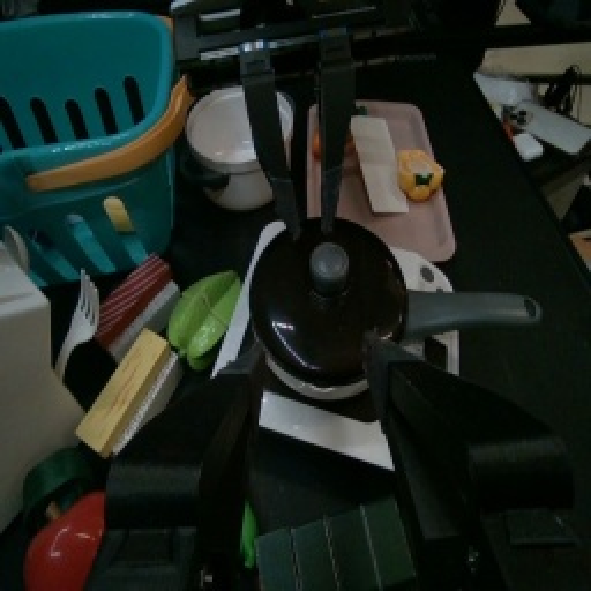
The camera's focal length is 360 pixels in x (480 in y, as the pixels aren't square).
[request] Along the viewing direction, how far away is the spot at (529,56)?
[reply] roughly 86.6 centimetres
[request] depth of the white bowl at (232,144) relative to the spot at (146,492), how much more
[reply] roughly 35.6 centimetres
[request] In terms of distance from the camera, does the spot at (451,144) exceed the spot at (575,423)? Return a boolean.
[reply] true
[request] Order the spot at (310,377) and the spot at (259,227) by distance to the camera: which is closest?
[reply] the spot at (310,377)
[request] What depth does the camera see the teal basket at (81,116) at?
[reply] roughly 39.0 centimetres
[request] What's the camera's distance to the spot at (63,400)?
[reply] roughly 24.4 centimetres
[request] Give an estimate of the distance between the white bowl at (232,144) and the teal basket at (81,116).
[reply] roughly 16.2 centimetres
